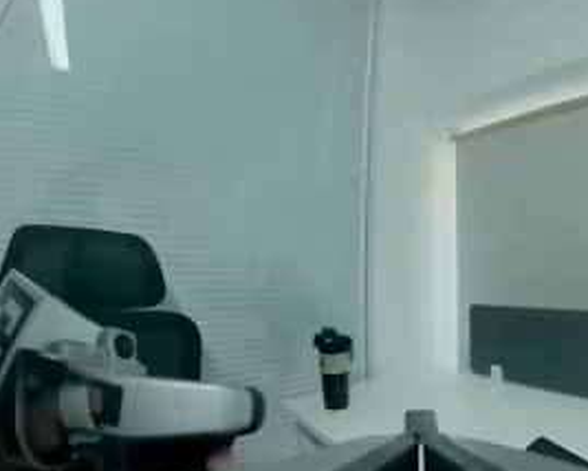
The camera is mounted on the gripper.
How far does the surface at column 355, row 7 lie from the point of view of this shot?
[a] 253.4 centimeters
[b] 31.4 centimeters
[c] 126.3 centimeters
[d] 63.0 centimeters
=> c
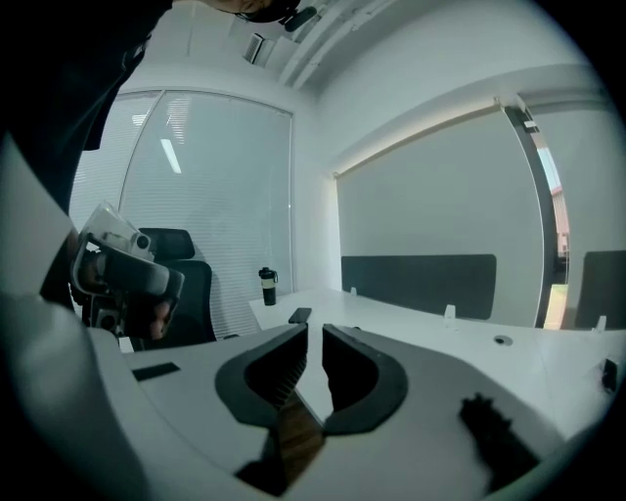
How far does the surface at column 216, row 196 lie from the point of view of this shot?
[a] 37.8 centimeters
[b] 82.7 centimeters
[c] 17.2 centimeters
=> b
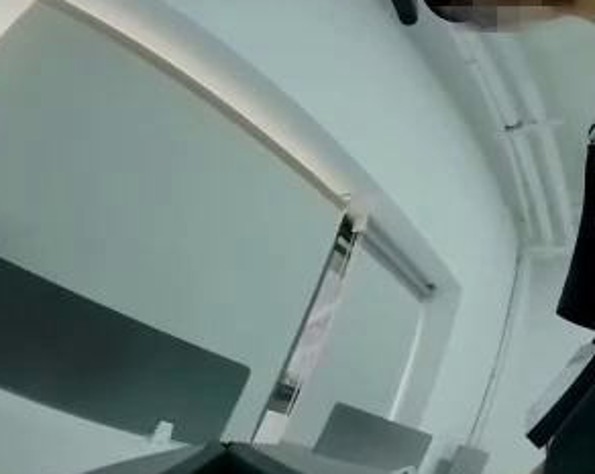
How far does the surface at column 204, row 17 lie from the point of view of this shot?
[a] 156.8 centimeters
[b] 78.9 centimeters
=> b
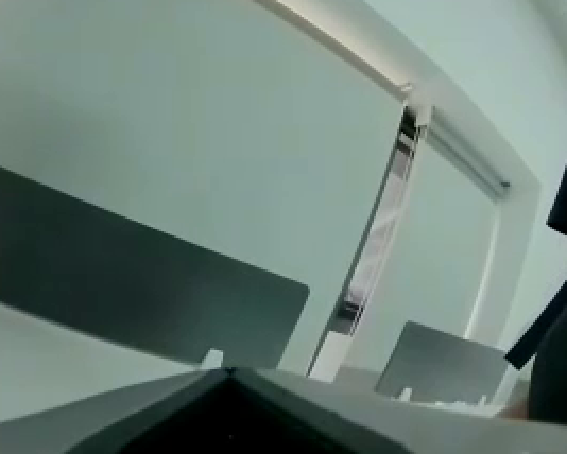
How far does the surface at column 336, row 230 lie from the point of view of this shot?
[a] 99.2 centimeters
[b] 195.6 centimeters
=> a
